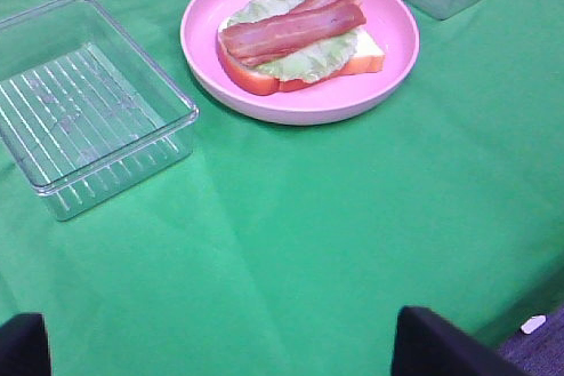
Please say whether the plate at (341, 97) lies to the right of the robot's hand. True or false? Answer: true
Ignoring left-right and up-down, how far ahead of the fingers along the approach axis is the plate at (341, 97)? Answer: 0.388m
